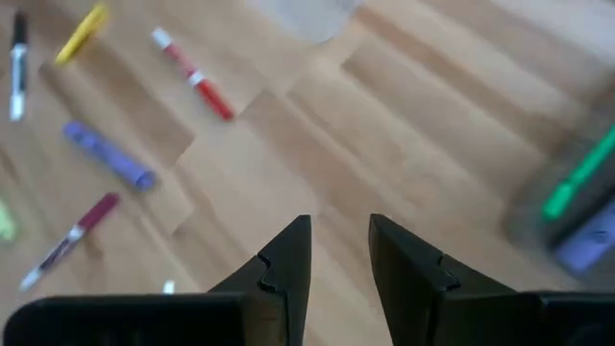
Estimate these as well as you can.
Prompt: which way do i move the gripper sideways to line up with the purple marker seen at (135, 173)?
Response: Left

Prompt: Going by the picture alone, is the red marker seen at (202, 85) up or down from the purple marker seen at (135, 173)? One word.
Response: Up

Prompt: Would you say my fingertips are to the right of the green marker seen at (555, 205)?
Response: No

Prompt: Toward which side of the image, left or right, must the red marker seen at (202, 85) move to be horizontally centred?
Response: Right

